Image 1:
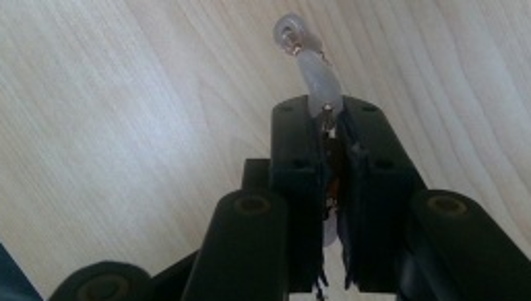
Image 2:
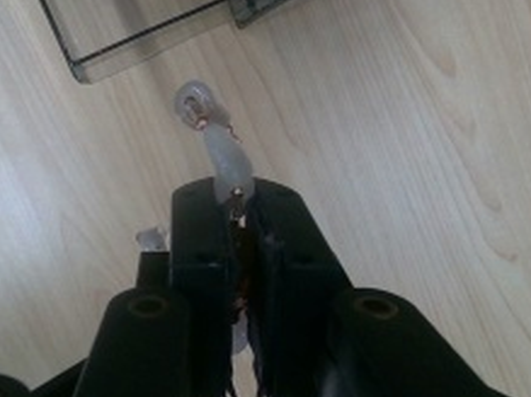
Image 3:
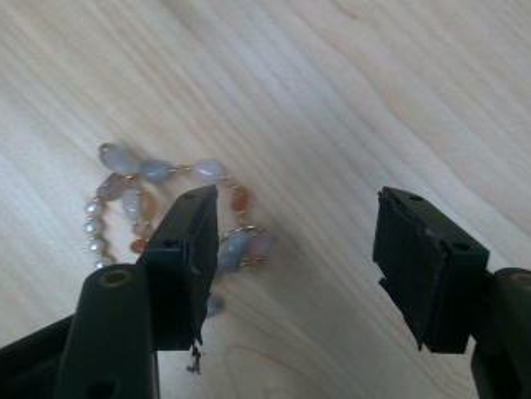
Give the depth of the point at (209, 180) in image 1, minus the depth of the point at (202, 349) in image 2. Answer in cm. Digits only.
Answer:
14.0
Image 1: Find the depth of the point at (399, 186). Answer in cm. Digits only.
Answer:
8.0
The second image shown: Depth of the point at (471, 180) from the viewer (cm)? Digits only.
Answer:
32.3
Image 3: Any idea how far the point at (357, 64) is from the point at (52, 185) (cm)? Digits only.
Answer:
12.9
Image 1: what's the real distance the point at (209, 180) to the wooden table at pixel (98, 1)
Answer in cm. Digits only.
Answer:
9.7
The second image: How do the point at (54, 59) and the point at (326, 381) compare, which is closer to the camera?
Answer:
point at (326, 381)
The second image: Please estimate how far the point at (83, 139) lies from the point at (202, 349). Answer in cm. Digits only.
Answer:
20.6
